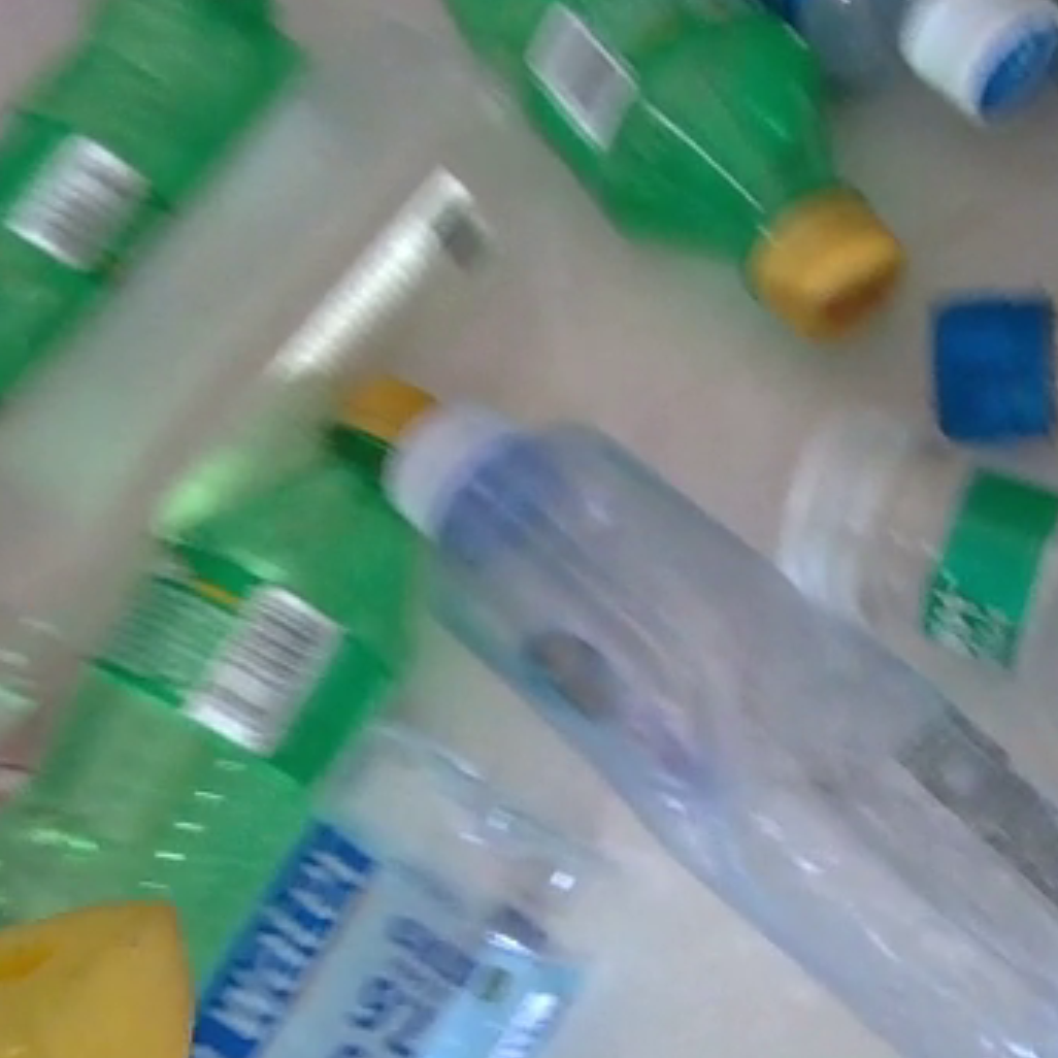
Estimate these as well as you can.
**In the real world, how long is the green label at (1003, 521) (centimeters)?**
3.2 centimeters

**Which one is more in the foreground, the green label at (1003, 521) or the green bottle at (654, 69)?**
the green label

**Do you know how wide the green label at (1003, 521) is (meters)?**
0.017 meters

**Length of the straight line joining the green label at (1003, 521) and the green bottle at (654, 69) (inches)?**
5.0 inches

